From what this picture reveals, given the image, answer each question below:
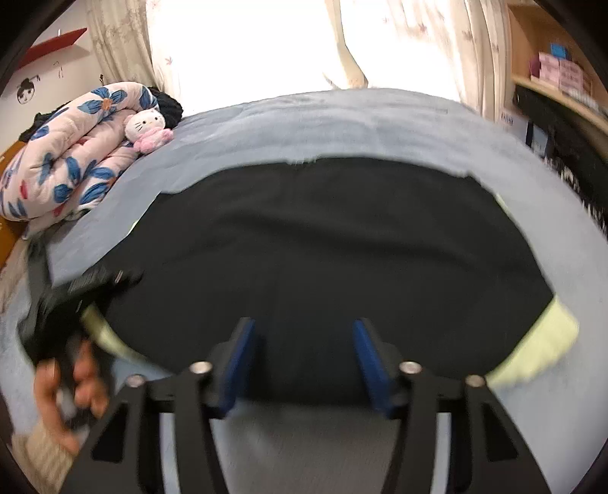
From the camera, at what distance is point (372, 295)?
158mm

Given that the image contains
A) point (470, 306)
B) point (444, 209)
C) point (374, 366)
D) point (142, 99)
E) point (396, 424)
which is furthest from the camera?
point (142, 99)

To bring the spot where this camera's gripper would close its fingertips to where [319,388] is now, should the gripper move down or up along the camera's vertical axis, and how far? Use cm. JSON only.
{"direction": "down", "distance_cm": 4.0}

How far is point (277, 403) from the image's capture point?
0.431 ft

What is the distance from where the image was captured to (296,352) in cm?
13.6

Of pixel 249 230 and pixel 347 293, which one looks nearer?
pixel 347 293

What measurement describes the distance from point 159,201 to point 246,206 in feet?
0.664

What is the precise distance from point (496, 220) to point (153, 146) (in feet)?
3.136

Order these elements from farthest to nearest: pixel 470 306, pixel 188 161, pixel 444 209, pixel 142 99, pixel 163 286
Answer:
pixel 142 99, pixel 188 161, pixel 444 209, pixel 163 286, pixel 470 306

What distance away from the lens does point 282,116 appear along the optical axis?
572 mm

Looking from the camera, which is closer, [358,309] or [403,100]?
[358,309]

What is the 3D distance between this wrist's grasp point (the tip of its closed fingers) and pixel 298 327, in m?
0.019

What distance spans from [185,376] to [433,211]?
0.244m

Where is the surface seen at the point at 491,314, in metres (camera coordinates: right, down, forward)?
(0.146, 0.042, 0.135)

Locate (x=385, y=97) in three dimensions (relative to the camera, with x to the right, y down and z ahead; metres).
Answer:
(0.305, -0.610, 0.670)

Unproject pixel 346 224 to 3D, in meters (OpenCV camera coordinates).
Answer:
(0.038, -0.033, 0.203)

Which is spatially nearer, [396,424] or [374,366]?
[374,366]

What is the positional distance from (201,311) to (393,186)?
22.8 centimetres

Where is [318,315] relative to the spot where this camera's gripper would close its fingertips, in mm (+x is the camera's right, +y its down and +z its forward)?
(8, 0, 22)

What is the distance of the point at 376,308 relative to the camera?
151 mm

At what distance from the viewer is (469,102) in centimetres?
72.0

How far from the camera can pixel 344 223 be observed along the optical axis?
0.667 feet

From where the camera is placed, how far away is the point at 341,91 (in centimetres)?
82.4

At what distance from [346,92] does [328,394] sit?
106.4 cm

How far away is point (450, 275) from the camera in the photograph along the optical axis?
164mm

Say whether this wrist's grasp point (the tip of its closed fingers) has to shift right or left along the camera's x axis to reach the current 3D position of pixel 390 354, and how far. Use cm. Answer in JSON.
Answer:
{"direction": "right", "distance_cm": 3.3}
